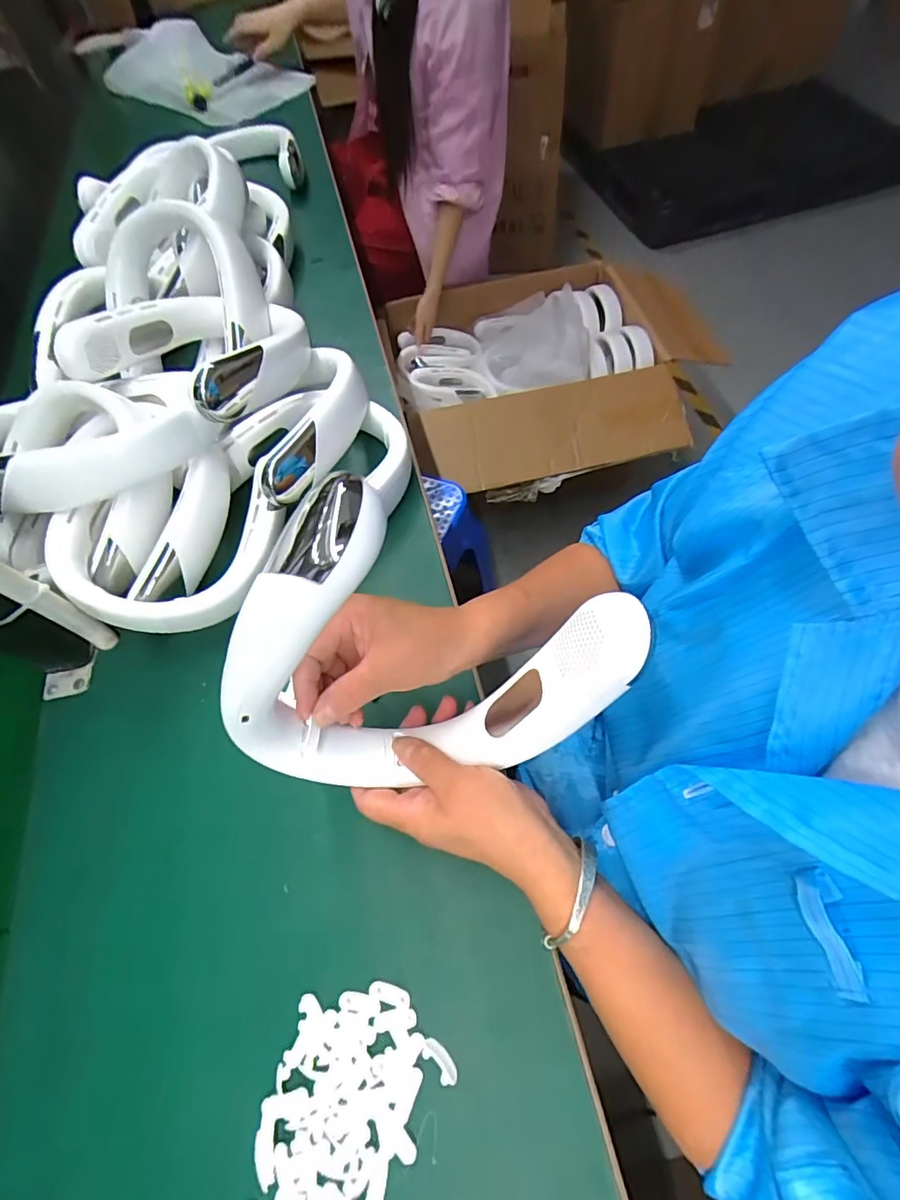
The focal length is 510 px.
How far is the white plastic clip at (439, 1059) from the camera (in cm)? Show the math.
Edges: (425, 1039), (456, 1084)
Real span ≈ 3.5 cm
Span in the image = sqrt((456 - 425)^2 + (1084 - 1039)^2) = 55 px
Distance from the camera = focal length * real span / span in the image = 510 * 3.5 / 55 = 32.5 cm
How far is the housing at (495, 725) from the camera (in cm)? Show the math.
Edges: (278, 543), (625, 694)
Real span ≈ 20.1 cm
Span in the image = sqrt((625 - 278)^2 + (694 - 543)^2) = 378 px
Distance from the camera = focal length * real span / span in the image = 510 * 20.1 / 378 = 27.1 cm
